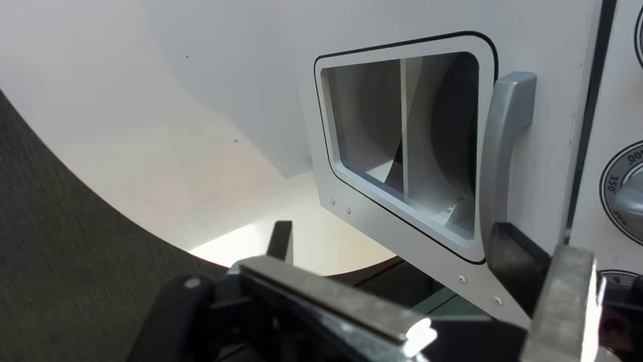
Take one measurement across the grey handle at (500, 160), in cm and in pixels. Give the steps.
Physical size ≈ 10.9 cm
Edges: (483, 248), (519, 72)
Apparent size = √((519 - 483)² + (248 - 72)²) = 180 px
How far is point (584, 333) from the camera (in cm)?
8.3
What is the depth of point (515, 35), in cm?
20.1
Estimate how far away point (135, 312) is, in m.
1.257
